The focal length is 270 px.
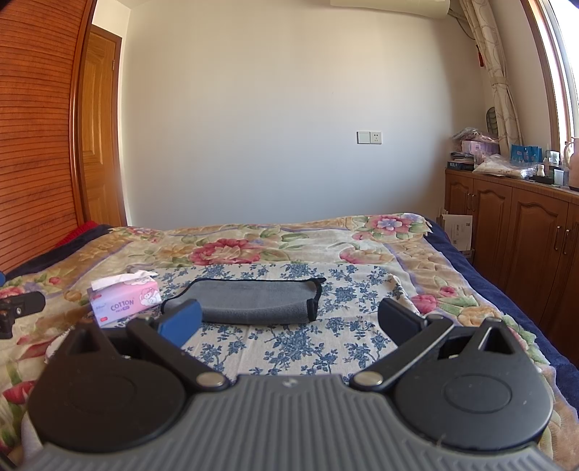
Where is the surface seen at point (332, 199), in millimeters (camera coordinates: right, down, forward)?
(287, -259, 1829)

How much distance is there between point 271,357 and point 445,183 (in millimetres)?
1872

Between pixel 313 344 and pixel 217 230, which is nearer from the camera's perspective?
pixel 313 344

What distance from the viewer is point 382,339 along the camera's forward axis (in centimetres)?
38.3

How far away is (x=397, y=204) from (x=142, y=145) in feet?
6.535

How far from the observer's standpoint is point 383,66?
59.94 inches

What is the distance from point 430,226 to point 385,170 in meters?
0.875

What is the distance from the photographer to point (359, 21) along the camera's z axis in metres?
1.424

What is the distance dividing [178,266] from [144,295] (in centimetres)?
26.5

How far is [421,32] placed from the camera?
138.7cm

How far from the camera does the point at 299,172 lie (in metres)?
1.796

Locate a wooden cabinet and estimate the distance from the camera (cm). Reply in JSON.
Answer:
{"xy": [514, 224], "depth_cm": 95.6}

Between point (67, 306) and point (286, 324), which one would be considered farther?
point (67, 306)

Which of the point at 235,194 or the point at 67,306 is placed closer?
the point at 67,306

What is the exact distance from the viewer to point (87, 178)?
4.774 feet

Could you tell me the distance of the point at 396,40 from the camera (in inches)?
56.83

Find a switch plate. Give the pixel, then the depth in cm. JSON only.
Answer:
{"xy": [366, 138], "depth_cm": 168.9}

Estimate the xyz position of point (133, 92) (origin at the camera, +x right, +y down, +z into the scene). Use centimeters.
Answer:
(-127.8, -117.5, 166.7)

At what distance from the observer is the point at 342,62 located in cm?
154.3
